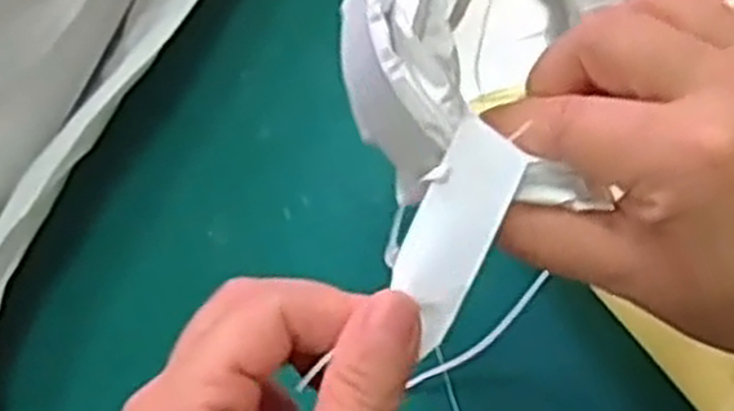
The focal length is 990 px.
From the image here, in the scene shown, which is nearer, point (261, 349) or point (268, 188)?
point (261, 349)

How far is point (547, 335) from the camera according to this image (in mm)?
397

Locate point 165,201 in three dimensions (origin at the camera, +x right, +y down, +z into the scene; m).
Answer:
(-0.087, -0.002, 0.425)

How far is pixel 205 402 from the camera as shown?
0.231 meters

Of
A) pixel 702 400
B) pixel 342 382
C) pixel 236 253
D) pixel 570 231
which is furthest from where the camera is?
pixel 236 253

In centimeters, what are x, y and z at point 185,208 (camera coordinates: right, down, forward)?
(-7.8, 0.1, 42.4)

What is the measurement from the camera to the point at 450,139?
0.257 meters

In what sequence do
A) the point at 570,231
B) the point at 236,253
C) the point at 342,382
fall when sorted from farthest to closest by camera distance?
1. the point at 236,253
2. the point at 570,231
3. the point at 342,382

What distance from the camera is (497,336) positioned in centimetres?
39.8

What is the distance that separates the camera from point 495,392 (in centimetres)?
39.4

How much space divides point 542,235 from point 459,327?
13.9 cm

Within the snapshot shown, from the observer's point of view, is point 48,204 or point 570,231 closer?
point 570,231

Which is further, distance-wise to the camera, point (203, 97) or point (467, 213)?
point (203, 97)

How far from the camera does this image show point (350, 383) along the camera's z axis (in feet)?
0.774

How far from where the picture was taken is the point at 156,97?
440 millimetres

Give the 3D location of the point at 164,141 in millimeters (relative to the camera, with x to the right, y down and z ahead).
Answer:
(-89, -28, 435)

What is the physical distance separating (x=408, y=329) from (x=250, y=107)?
219 millimetres

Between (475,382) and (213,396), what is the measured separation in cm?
18.3

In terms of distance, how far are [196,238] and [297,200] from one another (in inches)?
1.81

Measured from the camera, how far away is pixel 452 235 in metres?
0.254

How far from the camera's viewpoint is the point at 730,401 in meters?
0.365

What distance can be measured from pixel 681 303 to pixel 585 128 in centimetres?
5.3

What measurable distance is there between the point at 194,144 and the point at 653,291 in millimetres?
235
